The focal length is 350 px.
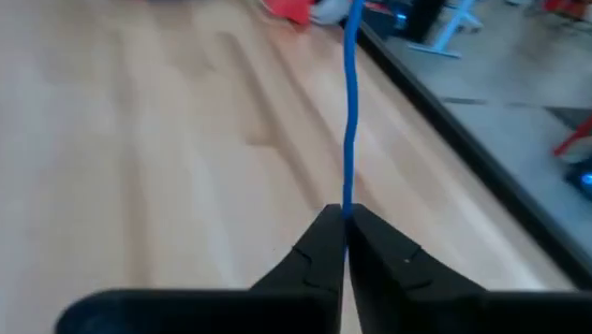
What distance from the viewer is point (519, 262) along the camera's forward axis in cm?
27.5

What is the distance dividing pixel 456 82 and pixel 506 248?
2810mm

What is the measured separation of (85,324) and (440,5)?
3436 mm

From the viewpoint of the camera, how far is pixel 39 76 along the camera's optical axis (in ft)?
0.830

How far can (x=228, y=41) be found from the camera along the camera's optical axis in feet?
1.247

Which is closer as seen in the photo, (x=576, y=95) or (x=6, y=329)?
(x=6, y=329)

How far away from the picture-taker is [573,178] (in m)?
2.164

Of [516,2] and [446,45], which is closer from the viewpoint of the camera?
[446,45]

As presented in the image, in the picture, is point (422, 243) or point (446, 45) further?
point (446, 45)

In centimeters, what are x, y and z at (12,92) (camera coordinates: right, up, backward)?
(-18.7, 4.9, -23.6)

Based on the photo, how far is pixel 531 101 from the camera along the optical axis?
301.1 cm

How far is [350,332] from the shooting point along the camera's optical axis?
192 mm

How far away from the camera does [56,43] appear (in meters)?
0.285

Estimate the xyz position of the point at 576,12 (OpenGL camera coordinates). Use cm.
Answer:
(423.3, 232.8, -490.6)

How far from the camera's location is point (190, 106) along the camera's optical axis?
28.2 cm

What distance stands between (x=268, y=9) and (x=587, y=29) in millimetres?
6496

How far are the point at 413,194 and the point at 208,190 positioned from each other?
17.1 cm
